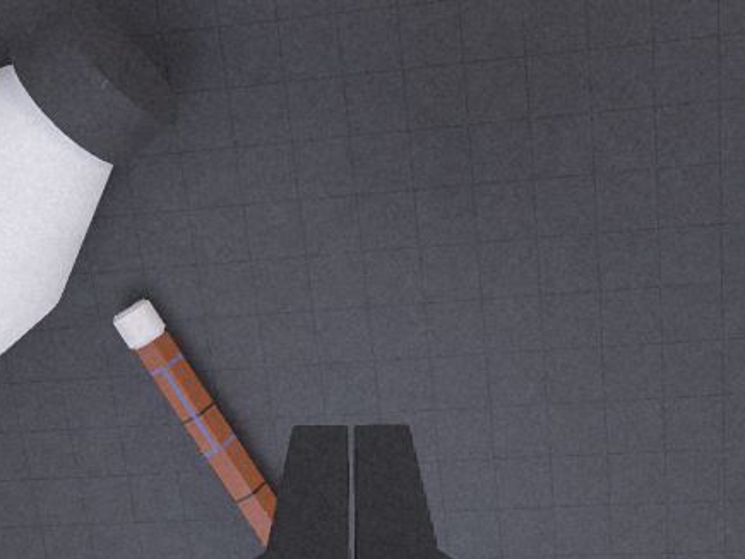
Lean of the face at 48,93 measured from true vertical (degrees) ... 85
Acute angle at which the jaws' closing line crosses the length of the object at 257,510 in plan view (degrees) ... 59
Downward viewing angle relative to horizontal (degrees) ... 75
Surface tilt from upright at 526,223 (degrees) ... 90
